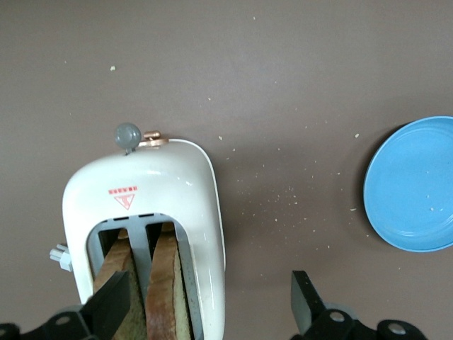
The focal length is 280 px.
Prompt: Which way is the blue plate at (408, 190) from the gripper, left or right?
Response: Right.

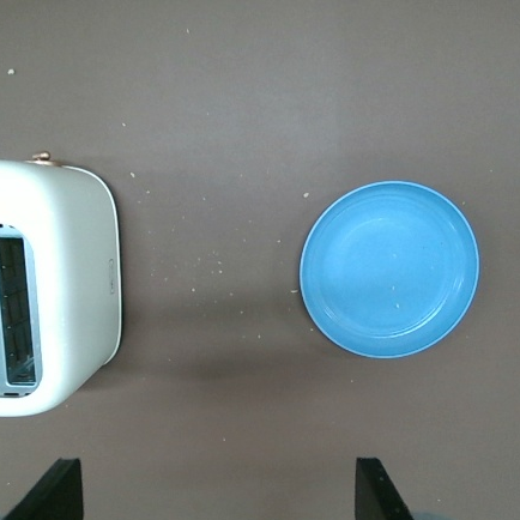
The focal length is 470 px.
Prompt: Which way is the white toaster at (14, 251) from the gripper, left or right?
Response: Left.

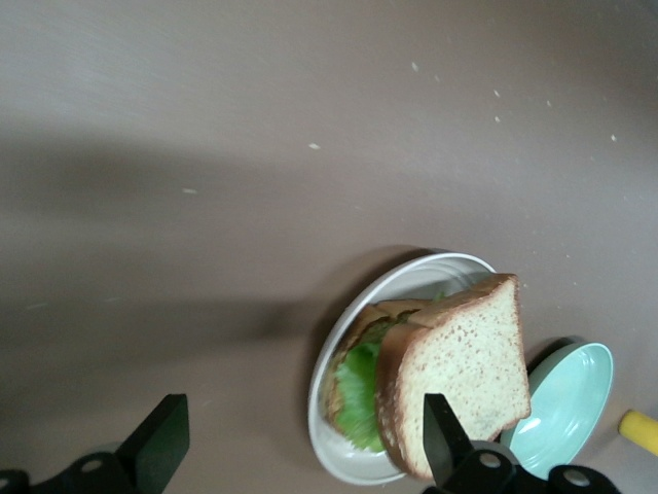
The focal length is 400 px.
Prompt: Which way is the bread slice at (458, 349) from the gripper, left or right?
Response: Right.

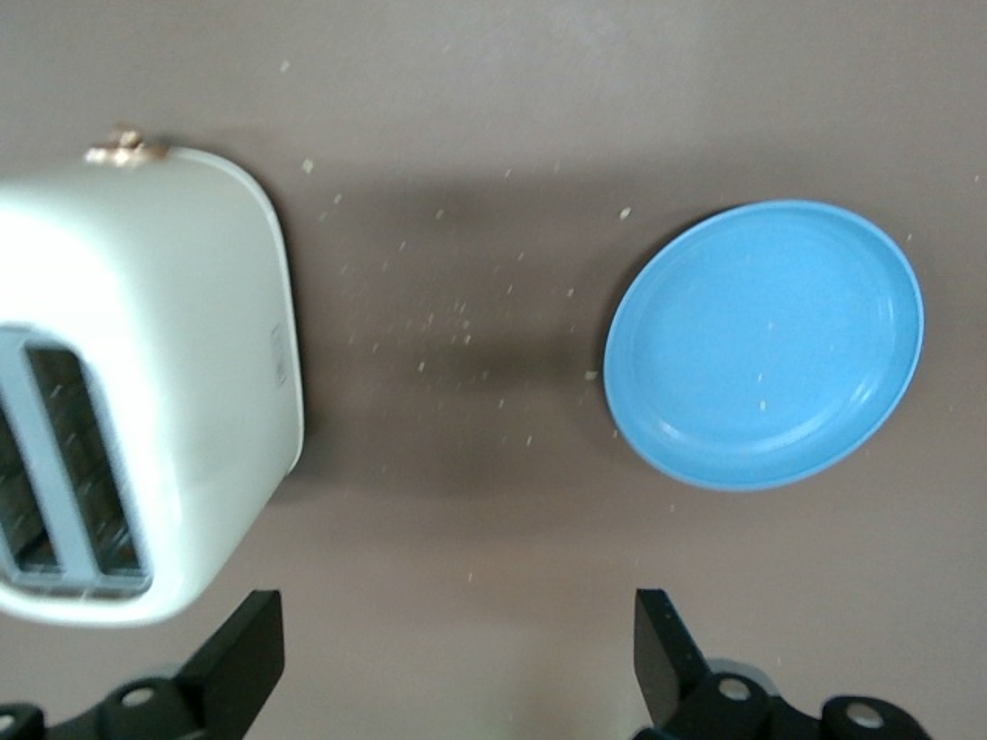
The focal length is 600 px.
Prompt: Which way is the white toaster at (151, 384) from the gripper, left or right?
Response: Left.

